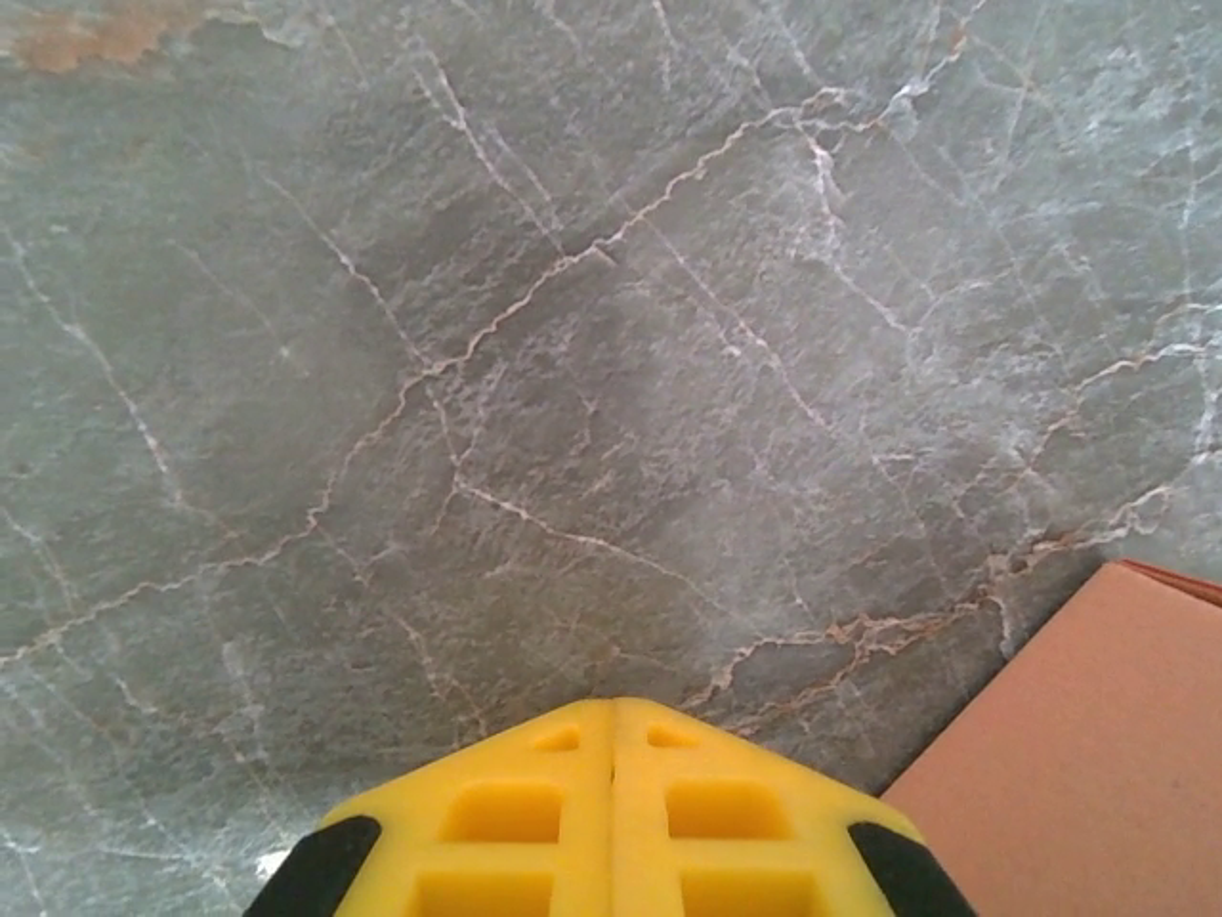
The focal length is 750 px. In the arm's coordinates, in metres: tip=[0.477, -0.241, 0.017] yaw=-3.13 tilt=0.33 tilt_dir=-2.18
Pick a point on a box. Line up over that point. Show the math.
Box: at (1098, 767)
Going straight down, the gripper lands at: (610, 734)
Error right in the image ≈ 0.056 m
Error up in the image ≈ -0.002 m
Image right, in the arm's axes = (cos(yaw), sin(yaw)) = (cos(-3.13), sin(-3.13)) = (-1.000, -0.012)
Image up, in the arm's axes = (-sin(yaw), cos(yaw)) = (0.012, -1.000)
Move = error right * image right + error up * image up = 0.056 * (-1.000, -0.012) + (-0.002) * (0.012, -1.000) = (-0.056, 0.001) m
New position = tip + move = (0.477, -0.241) + (-0.056, 0.001) = (0.421, -0.240) m
Length of the move = sqrt((-0.056)^2 + 0.001^2) = 0.056 m
Lined up to begin with (within 0.02 m)? 0.056 >= 0.02, so no
